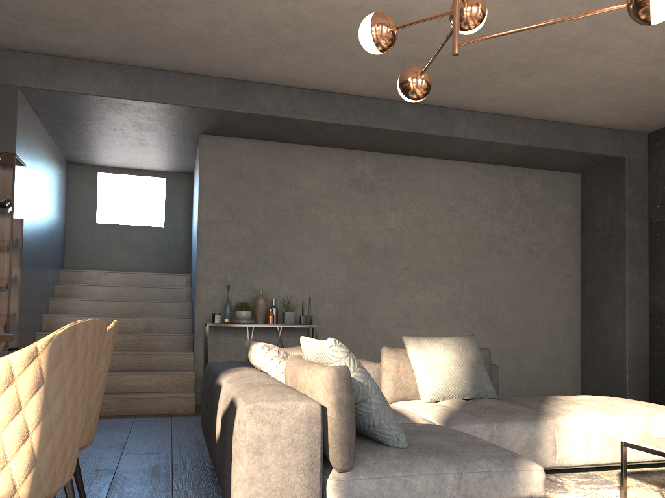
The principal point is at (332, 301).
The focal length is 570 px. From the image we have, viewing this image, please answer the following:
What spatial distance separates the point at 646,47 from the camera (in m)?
4.52

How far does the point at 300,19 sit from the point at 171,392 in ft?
11.2

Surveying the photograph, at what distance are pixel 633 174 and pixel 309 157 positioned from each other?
3.63 metres

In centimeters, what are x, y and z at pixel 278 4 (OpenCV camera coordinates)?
(-38, -207, 400)

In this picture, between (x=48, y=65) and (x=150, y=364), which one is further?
(x=150, y=364)

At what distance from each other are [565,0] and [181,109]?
3.25m

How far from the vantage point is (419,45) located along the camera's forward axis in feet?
14.9

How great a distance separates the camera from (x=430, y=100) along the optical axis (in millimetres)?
5663

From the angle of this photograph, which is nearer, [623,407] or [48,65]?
[623,407]

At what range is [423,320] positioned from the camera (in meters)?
6.47

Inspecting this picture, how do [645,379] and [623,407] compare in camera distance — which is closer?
[623,407]

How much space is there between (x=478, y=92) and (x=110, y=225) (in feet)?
15.2

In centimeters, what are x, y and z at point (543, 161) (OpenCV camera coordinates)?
(244, -162, 661)

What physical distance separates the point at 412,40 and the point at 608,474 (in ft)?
11.1

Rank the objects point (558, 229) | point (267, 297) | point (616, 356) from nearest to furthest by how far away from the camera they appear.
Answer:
point (267, 297)
point (616, 356)
point (558, 229)

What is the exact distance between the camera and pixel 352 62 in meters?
4.86

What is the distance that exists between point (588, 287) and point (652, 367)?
46.0 inches

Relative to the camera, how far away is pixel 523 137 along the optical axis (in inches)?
238

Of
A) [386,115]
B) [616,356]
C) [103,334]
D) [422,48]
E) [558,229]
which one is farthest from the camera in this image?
[558,229]

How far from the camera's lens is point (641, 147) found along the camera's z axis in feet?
21.2

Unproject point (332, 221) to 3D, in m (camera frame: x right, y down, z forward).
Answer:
(0.00, -0.87, 6.22)

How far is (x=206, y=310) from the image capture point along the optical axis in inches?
229

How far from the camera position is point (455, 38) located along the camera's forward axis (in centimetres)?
257
